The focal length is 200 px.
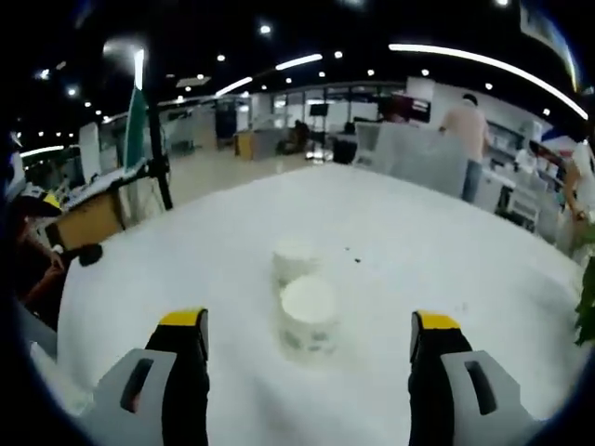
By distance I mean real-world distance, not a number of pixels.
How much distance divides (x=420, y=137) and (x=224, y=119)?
6223mm

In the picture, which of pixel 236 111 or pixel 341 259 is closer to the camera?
pixel 341 259

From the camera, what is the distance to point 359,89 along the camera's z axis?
4.537 metres

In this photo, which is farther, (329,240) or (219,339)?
(329,240)

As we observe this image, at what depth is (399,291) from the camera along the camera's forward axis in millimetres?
254

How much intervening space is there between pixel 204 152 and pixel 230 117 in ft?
4.528

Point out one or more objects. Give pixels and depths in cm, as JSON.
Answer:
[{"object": "white worktop", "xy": [446, 251], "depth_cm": 33.3}]

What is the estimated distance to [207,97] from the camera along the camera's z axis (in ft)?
15.216

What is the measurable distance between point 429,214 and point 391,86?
5.378m

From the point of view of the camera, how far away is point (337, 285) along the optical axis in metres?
0.269

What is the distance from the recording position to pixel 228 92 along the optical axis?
188.80 inches

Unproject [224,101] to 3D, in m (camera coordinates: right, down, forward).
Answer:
(-2.586, -3.920, 4.911)

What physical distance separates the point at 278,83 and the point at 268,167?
3.315 meters

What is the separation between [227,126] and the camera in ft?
17.458

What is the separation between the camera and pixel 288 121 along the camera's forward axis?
18.115 feet

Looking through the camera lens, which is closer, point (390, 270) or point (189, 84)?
point (390, 270)

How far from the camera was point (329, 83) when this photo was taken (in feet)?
15.733

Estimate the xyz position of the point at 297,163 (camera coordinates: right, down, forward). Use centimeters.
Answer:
(-23.2, -147.6, 450.8)
